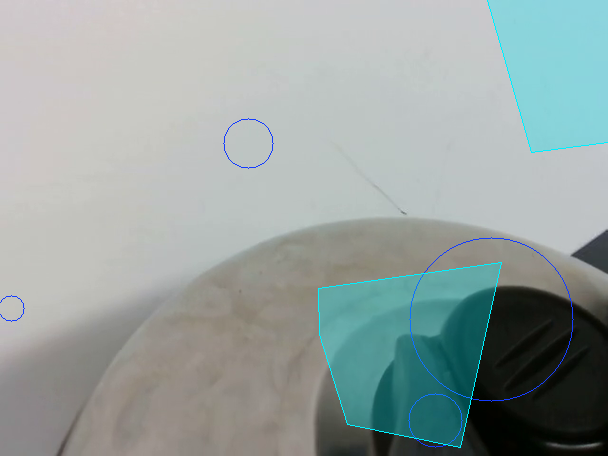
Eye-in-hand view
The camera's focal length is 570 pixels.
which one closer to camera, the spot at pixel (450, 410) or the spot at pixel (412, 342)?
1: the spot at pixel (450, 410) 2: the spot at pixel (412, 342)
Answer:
1: the spot at pixel (450, 410)
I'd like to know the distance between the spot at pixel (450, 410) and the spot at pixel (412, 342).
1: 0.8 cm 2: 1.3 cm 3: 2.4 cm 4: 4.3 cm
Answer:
3: 2.4 cm
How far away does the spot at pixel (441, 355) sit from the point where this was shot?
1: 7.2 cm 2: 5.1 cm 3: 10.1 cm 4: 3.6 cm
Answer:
3: 10.1 cm
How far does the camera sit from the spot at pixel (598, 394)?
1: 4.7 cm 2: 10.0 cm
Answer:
2: 10.0 cm
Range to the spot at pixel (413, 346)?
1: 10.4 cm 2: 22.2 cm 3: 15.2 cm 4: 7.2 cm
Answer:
1: 10.4 cm
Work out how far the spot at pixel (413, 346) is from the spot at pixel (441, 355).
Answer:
0.6 cm.
